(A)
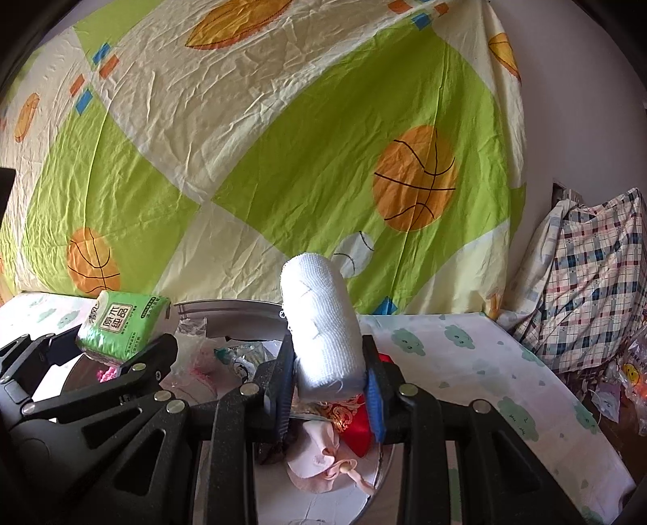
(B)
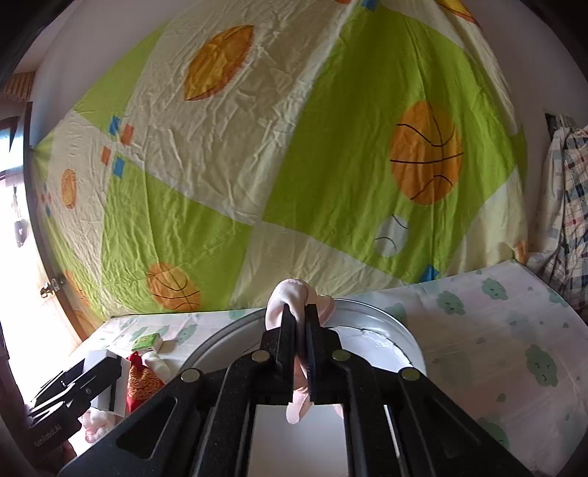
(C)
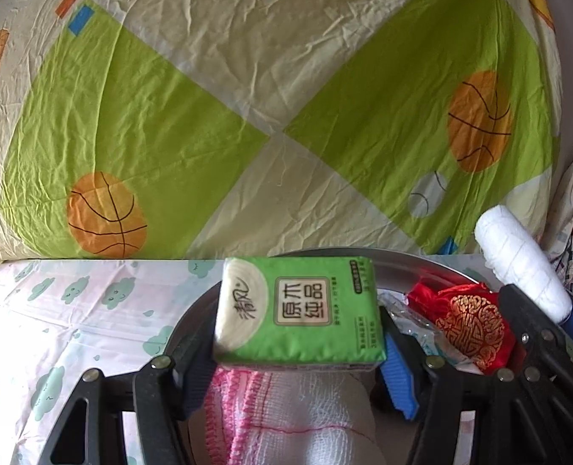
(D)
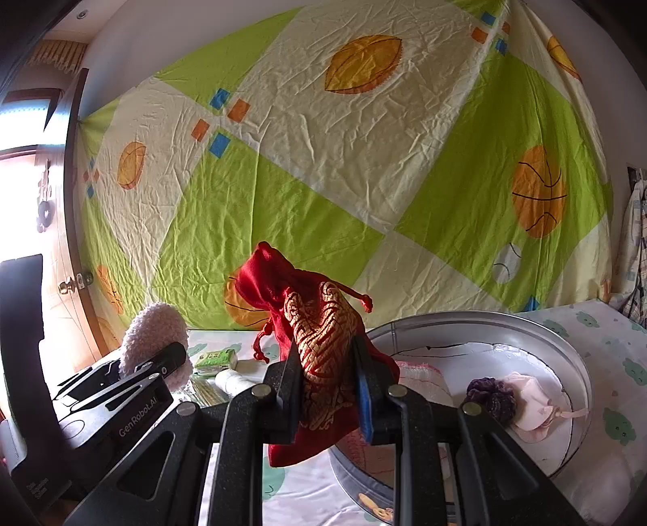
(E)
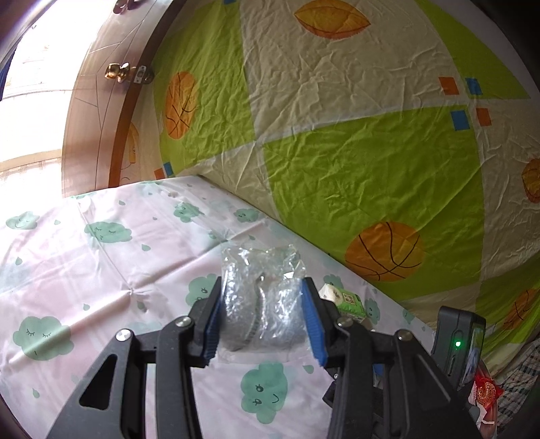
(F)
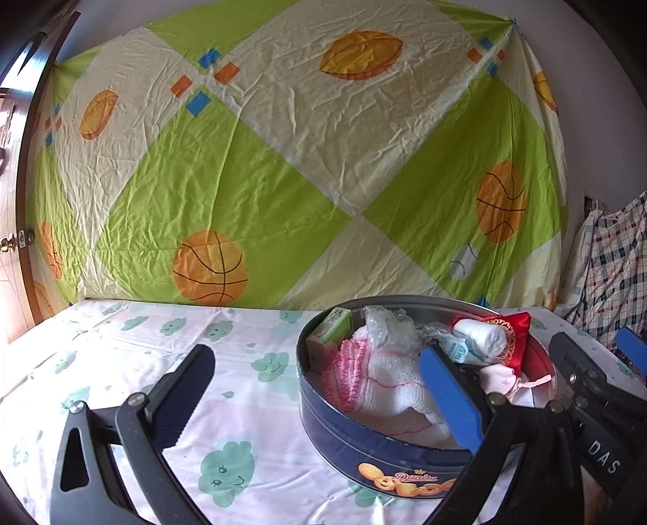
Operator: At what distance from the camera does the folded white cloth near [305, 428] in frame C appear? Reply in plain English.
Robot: The range from the camera to the folded white cloth near [305, 428] in frame C is 4.1 inches.
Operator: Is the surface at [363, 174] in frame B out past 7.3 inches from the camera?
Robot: Yes.
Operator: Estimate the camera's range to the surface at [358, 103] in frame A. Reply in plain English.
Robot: The distance between the lens and the surface at [358, 103] in frame A is 11.0 inches.
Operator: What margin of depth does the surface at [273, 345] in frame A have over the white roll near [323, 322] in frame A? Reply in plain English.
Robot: The surface at [273, 345] in frame A sits deeper in the scene than the white roll near [323, 322] in frame A, by 6.7 inches.
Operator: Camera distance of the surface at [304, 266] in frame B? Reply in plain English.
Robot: Measured from the camera, the surface at [304, 266] in frame B is 16.0 inches away.
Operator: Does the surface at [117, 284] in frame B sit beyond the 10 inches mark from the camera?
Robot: Yes.
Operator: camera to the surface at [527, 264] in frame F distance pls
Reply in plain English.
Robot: The surface at [527, 264] in frame F appears at a camera distance of 15.3 inches.
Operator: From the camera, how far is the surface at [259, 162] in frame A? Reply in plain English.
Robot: From the lens, the surface at [259, 162] in frame A is about 11.4 inches away.
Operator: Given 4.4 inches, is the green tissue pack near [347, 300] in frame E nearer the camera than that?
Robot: No.
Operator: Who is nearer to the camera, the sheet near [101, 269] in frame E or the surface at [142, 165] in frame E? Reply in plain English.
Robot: In the comparison between the sheet near [101, 269] in frame E and the surface at [142, 165] in frame E, the closer to the camera is the sheet near [101, 269] in frame E.
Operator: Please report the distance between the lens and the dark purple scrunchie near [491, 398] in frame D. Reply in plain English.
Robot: In camera coordinates, the dark purple scrunchie near [491, 398] in frame D has a depth of 6.8 inches.
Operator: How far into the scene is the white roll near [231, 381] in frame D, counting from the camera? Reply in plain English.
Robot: Seen from the camera, the white roll near [231, 381] in frame D lies at a depth of 11.9 inches.
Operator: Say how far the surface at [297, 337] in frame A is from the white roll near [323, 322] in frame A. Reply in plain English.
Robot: Straight-line distance, the surface at [297, 337] in frame A to the white roll near [323, 322] in frame A: 0.5 inches.
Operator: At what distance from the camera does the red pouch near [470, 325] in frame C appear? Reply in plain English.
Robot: Measured from the camera, the red pouch near [470, 325] in frame C is 6.2 inches away.
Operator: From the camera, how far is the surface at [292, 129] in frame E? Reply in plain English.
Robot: Relative to the camera, the surface at [292, 129] in frame E sits at a depth of 13.0 inches.
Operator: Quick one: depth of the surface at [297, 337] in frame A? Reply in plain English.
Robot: From where the picture was taken, the surface at [297, 337] in frame A is about 4.3 inches away.
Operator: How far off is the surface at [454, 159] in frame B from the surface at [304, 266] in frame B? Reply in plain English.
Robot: The segment joining the surface at [304, 266] in frame B and the surface at [454, 159] in frame B has a length of 12.8 inches.
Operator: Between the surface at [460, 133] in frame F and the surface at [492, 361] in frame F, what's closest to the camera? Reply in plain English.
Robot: Looking at the surface at [460, 133] in frame F and the surface at [492, 361] in frame F, what sits nearer the lens is the surface at [492, 361] in frame F.
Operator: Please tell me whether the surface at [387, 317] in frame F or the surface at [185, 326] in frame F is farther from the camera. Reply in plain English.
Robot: Looking at the surface at [387, 317] in frame F and the surface at [185, 326] in frame F, the one further back is the surface at [185, 326] in frame F.
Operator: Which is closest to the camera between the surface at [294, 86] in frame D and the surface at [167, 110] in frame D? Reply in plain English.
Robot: Of the two, the surface at [294, 86] in frame D and the surface at [167, 110] in frame D, the one nearest the camera is the surface at [294, 86] in frame D.
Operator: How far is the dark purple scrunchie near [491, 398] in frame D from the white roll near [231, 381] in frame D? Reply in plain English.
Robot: The distance of the dark purple scrunchie near [491, 398] in frame D from the white roll near [231, 381] in frame D is about 12.3 inches.
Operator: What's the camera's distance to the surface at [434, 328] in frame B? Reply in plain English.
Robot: The camera depth at the surface at [434, 328] in frame B is 10.2 inches.
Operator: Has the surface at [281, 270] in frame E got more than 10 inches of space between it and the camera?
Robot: No.
